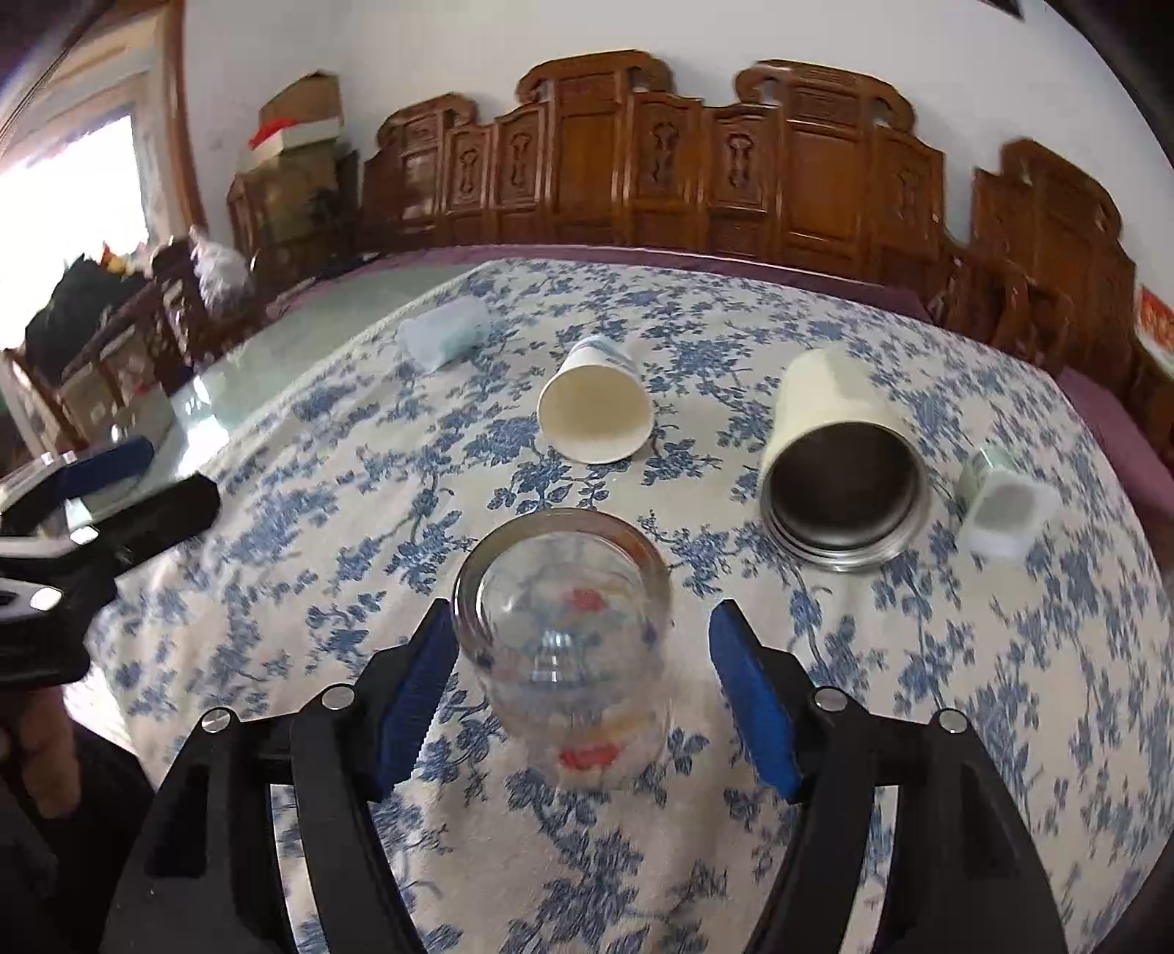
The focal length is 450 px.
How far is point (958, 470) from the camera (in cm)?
26.9
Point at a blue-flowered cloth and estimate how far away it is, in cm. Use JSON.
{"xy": [360, 488], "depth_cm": 29.8}
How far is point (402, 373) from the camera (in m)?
0.42
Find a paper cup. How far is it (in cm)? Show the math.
Pixel: (596, 405)
Edges: (555, 374), (646, 440)
Apparent size = √((646 - 555)² + (440 - 374)²) = 112 px
True size ≈ 7.1 cm
Distance from the camera = focal length · true size / apparent size = 450 · 7.1 / 112 = 28.5 cm
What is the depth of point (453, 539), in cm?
25.8
